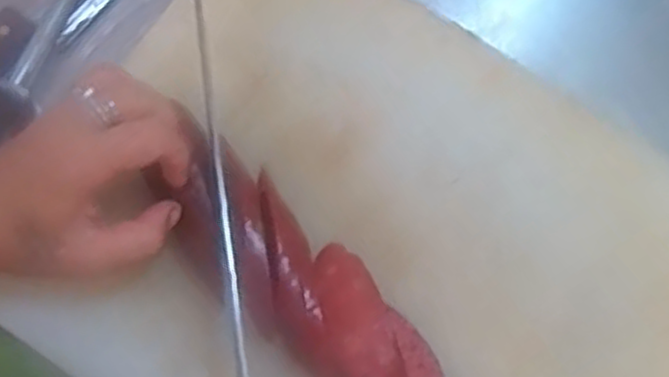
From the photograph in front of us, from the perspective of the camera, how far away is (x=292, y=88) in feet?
1.517

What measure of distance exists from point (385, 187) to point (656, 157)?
165 mm

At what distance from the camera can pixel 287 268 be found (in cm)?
39.6

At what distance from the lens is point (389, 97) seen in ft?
1.557

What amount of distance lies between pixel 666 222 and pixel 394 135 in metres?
0.164

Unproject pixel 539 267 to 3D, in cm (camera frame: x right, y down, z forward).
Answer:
(11.7, 4.5, 45.7)

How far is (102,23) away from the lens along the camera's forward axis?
480 mm

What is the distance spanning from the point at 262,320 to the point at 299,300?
2.2 centimetres

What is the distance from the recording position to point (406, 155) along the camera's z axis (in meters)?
0.466

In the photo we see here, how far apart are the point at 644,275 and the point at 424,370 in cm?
14.3

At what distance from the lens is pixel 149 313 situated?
1.366 feet

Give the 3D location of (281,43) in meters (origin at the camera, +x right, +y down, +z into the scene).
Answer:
(-0.033, -0.088, 0.468)

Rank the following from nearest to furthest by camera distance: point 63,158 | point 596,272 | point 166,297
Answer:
point 63,158 < point 166,297 < point 596,272

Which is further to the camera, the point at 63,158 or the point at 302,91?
the point at 302,91

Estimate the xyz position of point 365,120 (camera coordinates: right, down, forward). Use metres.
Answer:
(0.018, -0.041, 0.468)

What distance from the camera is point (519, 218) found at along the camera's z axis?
1.523ft

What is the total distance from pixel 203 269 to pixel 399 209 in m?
0.120

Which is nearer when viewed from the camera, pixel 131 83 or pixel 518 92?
pixel 131 83

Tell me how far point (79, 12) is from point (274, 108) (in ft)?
0.461

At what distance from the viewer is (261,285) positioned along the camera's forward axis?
15.61 inches

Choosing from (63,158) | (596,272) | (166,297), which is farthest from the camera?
(596,272)

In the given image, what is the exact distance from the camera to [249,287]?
15.61 inches

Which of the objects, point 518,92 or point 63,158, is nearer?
point 63,158
